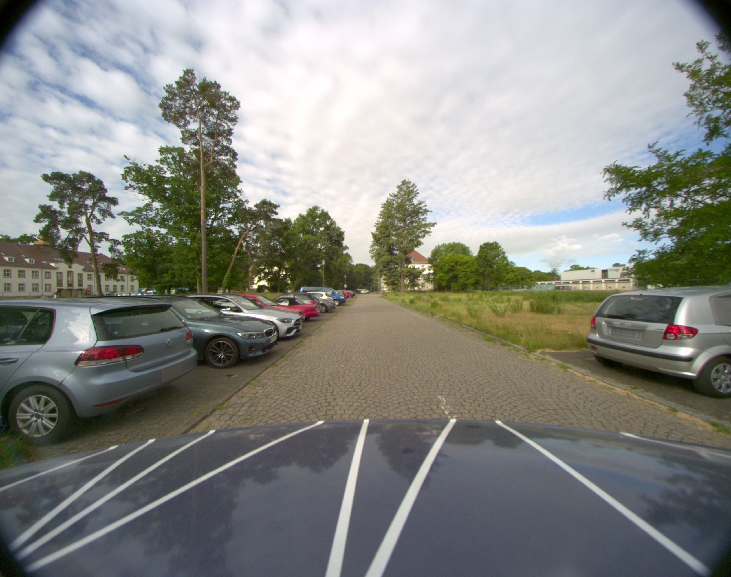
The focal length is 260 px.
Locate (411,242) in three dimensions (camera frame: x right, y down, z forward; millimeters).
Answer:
(11380, -12455, 65054)

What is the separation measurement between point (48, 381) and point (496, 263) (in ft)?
196

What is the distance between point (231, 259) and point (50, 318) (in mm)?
52256

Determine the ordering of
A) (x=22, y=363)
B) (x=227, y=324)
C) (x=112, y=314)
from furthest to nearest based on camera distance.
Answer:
(x=227, y=324)
(x=112, y=314)
(x=22, y=363)

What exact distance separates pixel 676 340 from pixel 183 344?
23.5 ft

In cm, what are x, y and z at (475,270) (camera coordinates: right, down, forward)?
(2552, -479, 6040)

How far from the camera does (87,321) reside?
2.90 meters

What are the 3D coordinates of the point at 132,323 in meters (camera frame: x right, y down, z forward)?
(-3.01, 0.41, 3.30)

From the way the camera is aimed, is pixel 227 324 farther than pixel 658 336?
Yes

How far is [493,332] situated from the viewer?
8578mm

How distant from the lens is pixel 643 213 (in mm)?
6610

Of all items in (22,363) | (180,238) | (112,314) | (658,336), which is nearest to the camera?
(22,363)

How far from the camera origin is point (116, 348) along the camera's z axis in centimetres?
305

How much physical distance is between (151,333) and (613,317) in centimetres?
780

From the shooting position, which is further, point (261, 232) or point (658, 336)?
point (261, 232)

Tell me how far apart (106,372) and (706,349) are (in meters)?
7.40

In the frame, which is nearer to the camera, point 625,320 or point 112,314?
point 112,314

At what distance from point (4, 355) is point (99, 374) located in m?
0.88

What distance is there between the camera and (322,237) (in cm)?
7955

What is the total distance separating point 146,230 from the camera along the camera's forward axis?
63.2 meters

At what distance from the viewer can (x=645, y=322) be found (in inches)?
171

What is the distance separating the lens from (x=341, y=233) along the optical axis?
249 feet

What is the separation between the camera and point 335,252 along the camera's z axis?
79454 millimetres
